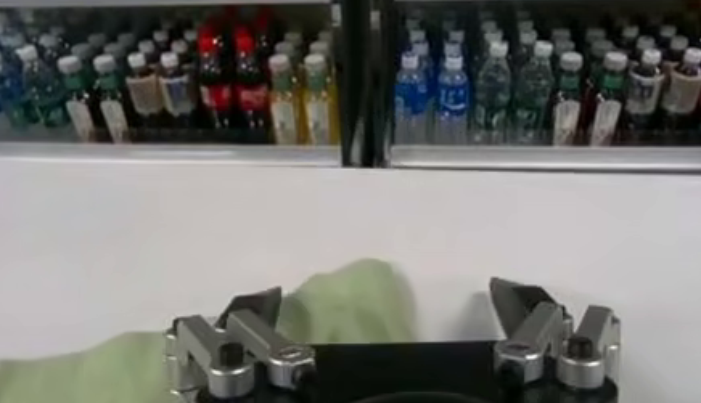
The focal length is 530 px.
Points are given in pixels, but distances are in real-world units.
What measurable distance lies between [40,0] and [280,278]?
991mm

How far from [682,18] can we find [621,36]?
139 millimetres

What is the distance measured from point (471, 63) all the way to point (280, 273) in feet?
2.849

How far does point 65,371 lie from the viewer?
0.681 feet

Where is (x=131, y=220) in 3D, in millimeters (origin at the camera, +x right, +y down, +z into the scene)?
(-112, 10, 278)

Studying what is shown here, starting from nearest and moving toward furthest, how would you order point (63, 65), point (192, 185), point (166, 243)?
point (166, 243), point (192, 185), point (63, 65)

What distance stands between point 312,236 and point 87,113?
1021 mm

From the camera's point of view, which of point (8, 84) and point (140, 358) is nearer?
point (140, 358)

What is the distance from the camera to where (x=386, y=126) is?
40.64 inches

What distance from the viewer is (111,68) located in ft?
3.509

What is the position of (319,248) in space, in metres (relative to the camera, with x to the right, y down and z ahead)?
(-0.014, 0.022, 0.254)

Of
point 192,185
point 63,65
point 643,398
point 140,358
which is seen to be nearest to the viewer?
point 643,398

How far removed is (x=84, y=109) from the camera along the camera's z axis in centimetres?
111.1

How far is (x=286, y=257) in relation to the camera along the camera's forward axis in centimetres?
25.1

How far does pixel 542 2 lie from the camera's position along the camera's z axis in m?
1.091

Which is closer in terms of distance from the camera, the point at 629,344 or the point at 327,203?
the point at 629,344

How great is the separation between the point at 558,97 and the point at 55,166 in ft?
2.899

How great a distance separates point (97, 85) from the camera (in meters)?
1.089

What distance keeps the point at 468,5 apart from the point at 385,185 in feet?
3.092

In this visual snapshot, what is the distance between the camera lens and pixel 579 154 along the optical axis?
3.272 ft

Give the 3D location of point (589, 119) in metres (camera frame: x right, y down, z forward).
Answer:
(0.464, -0.159, 1.006)

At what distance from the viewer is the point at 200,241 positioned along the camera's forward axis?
0.263 m

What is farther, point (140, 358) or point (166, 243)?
point (166, 243)
